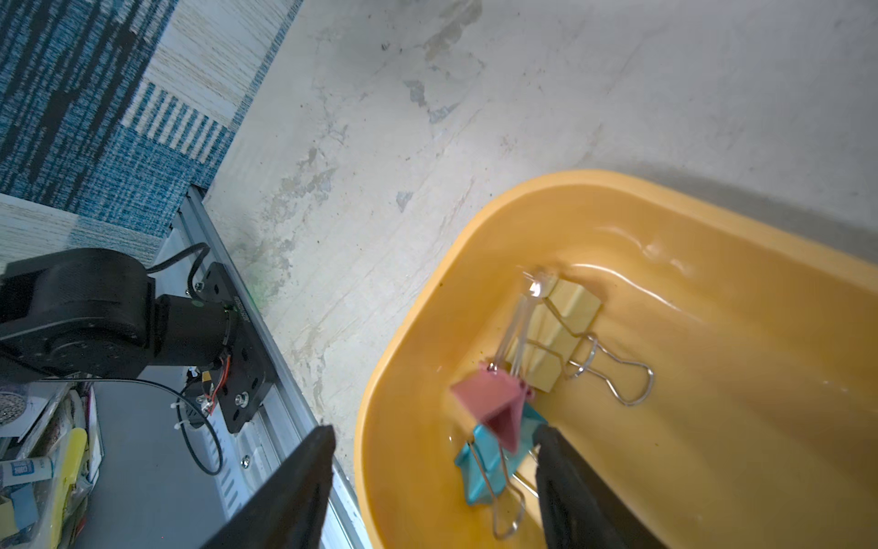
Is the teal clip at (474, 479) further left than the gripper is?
No.

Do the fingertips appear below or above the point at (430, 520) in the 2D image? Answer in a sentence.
In the 2D image, the fingertips are above the point at (430, 520).

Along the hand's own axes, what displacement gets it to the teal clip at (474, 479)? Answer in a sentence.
The hand-frame displacement from the fingertips to the teal clip at (474, 479) is 20 millimetres to the right, 67 millimetres down and 32 millimetres forward.

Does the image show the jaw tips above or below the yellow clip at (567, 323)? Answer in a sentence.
In the image, the jaw tips are below the yellow clip at (567, 323).

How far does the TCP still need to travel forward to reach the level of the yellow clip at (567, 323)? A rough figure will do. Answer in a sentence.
For the fingertips to be even with the yellow clip at (567, 323), the arm must advance 63 millimetres.

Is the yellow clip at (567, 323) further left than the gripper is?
No.

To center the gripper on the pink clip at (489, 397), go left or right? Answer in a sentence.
Horizontally, the pink clip at (489, 397) is offset from the gripper to the right.

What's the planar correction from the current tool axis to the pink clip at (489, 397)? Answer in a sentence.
To line the gripper up with the pink clip at (489, 397) in its own frame, it should move 26 millimetres to the right and 28 millimetres down.

